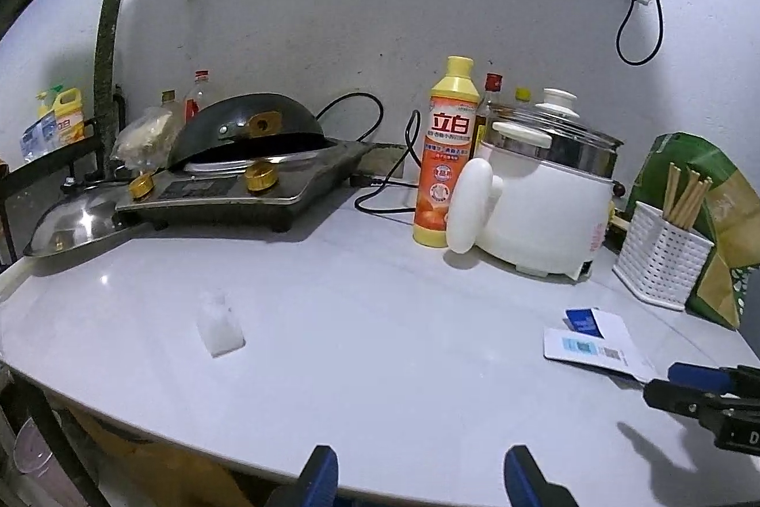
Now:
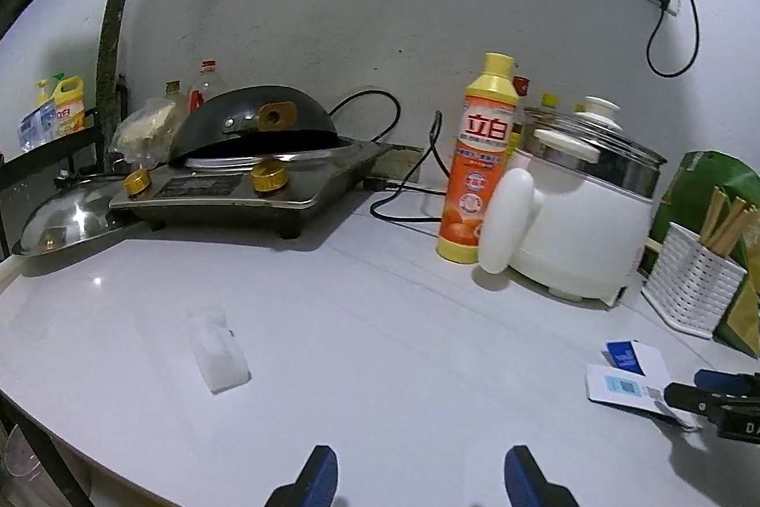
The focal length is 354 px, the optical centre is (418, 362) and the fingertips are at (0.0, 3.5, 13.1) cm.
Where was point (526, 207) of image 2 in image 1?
[485, 193]
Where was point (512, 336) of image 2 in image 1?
[477, 306]
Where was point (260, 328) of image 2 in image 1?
[256, 311]
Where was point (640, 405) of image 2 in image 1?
[595, 362]
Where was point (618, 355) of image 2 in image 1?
[577, 321]
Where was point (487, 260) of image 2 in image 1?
[455, 243]
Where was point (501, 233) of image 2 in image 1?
[465, 218]
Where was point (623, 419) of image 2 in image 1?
[579, 375]
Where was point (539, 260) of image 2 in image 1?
[505, 241]
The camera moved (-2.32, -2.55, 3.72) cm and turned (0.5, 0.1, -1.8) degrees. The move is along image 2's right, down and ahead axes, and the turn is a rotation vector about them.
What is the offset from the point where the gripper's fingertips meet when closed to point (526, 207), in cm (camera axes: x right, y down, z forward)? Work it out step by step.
In image 1: (485, 193)
Lens distortion: too large to triangulate
Depth by eye ≈ 28.0 cm
Right of the camera ≈ 9.5 cm
Down from the camera ≈ -13.6 cm
Offset = (right, down, depth) − fingertips = (9.5, -13.6, 28.0) − (0.0, 3.5, 13.1) = (9.5, -17.1, 14.9) cm
Between the fingers? no
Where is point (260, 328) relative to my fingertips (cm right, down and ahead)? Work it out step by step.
In image 1: (256, 311)
Lens distortion: too large to triangulate
Depth by eye ≈ 25.2 cm
Right of the camera ≈ -12.2 cm
Down from the camera ≈ -2.6 cm
Offset = (right, down, depth) − fingertips = (-12.2, -2.6, 25.2) − (0.0, 3.5, 13.1) = (-12.2, -6.1, 12.1) cm
Between the fingers? no
